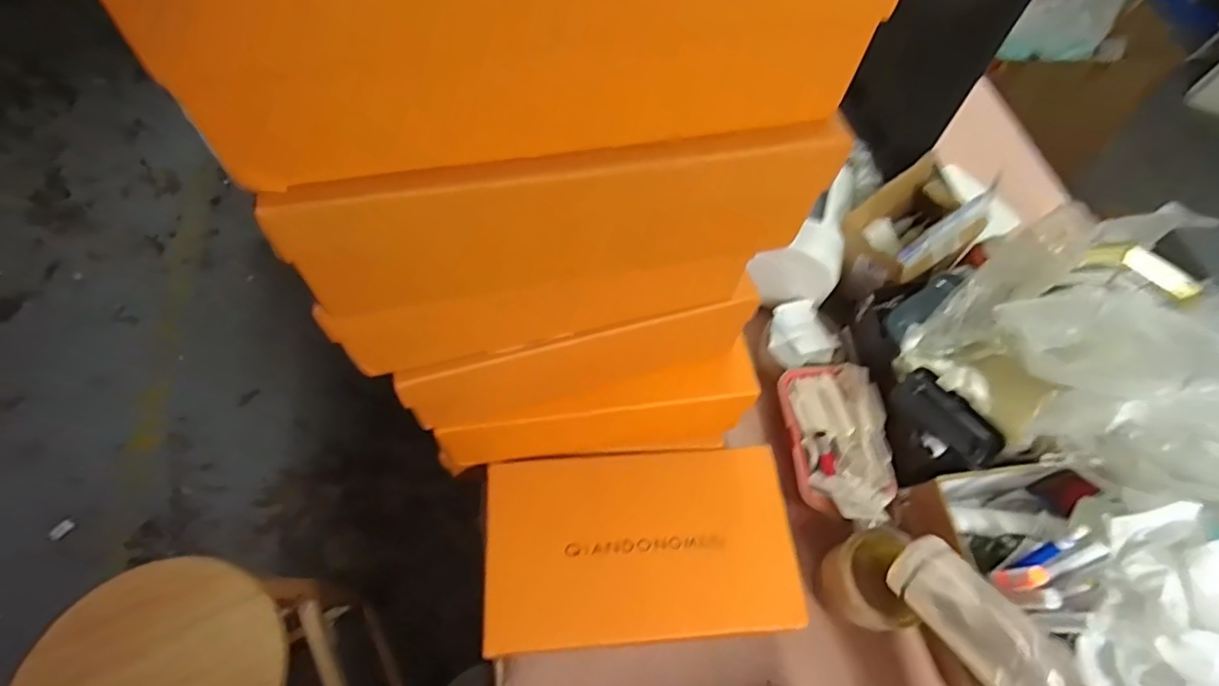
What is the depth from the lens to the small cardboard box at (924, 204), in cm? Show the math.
Opposite edges: (841, 291), (956, 197)
True size across the view ≈ 18.2 cm
Size in pixels = √((956 - 841)² + (291 - 197)²) = 149 px
Focal length ≈ 580 px
Distance = focal length · true size / size in pixels = 580 · 18.2 / 149 = 70.8 cm
